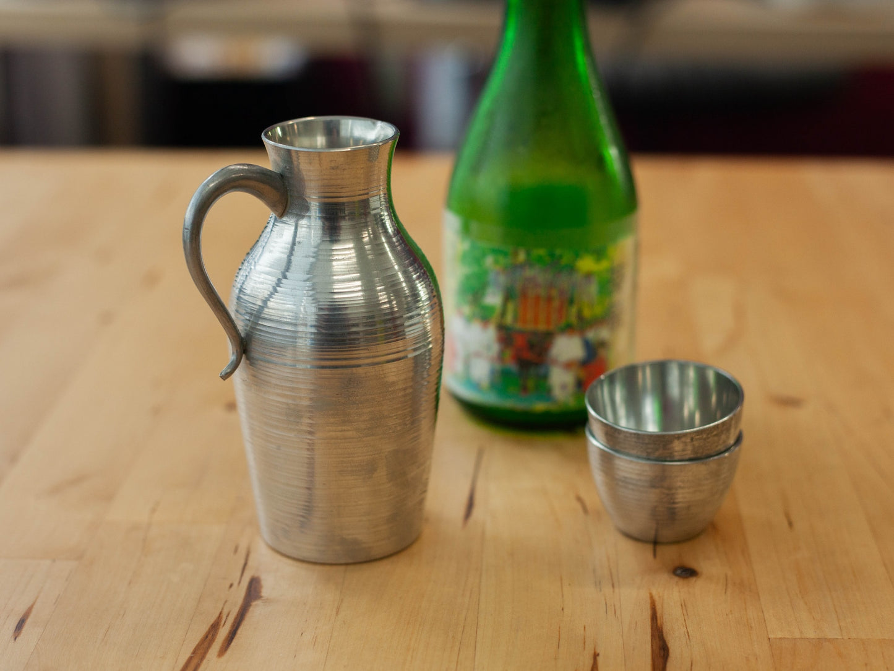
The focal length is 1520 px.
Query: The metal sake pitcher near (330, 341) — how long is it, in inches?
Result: 5.7
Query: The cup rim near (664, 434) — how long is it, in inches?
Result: 2.2
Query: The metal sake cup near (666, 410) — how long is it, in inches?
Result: 2.3
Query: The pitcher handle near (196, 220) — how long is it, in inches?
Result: 2.7
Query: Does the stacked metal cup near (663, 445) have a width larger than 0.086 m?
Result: No
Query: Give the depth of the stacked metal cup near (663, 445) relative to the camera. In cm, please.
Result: 51.7
